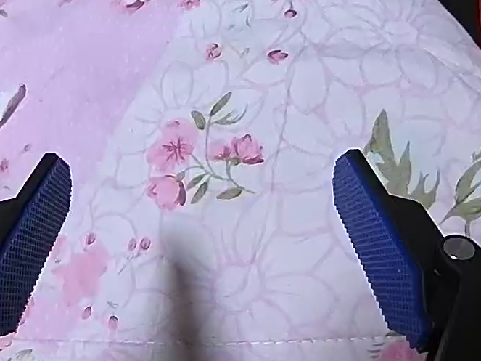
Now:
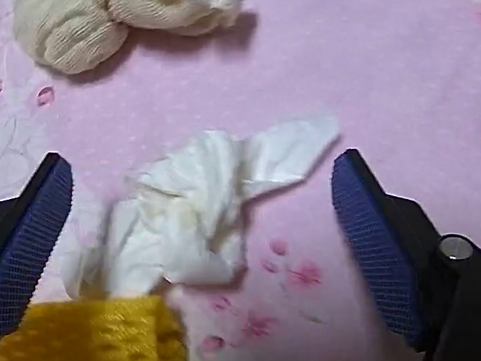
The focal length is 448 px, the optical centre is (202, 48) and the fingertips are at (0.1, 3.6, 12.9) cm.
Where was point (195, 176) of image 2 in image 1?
out of view
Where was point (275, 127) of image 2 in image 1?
out of view
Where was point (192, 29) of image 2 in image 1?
out of view
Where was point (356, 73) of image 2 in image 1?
[34, 61]
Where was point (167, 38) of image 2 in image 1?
out of view
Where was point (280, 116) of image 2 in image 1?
out of view
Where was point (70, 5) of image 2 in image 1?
out of view
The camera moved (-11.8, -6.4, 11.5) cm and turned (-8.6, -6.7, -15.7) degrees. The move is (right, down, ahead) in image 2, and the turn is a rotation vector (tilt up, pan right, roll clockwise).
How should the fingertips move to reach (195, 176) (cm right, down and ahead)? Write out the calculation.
In image 1: out of view, so can't triangulate
Estimated depth ≈ 11.9 cm
Right of the camera = (x - centre x) · depth / focal length = (195 - 202) · 11.9 / 448 = -0.2 cm
Down from the camera = (y - centre y) · depth / focal length = (176 - 48) · 11.9 / 448 = 3.4 cm
From the fingertips = (right, down, depth) - fingertips = (-0.2, 3.4, 11.9) - (0.1, 3.6, 12.9) = (-0.3, -0.2, -1.0) cm
Is that point where the fingertips would close? yes
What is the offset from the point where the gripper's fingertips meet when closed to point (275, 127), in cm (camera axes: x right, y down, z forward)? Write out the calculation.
In image 1: out of view, so can't triangulate
Estimated depth ≈ 14.4 cm
Right of the camera = (x - centre x) · depth / focal length = (275 - 202) · 14.4 / 448 = 2.3 cm
Down from the camera = (y - centre y) · depth / focal length = (127 - 48) · 14.4 / 448 = 2.5 cm
From the fingertips = (right, down, depth) - fingertips = (2.3, 2.5, 14.4) - (0.1, 3.6, 12.9) = (2.2, -1.1, 1.5) cm
Is that point where the fingertips would close? no
